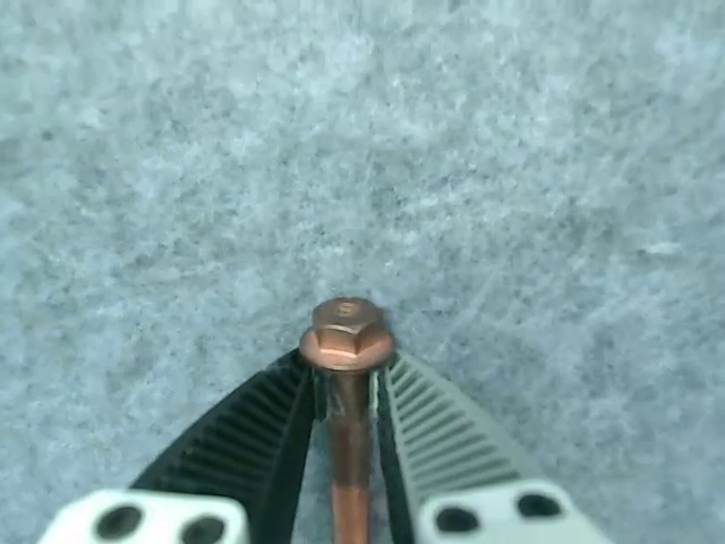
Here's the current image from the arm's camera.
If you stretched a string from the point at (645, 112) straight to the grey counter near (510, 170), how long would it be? 2.5 cm
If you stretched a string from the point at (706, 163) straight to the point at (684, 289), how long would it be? 2.6 cm
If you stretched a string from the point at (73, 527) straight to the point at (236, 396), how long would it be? 3.6 cm
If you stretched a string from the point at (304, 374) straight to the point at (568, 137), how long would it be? 7.1 cm
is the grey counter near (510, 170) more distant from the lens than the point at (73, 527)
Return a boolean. True
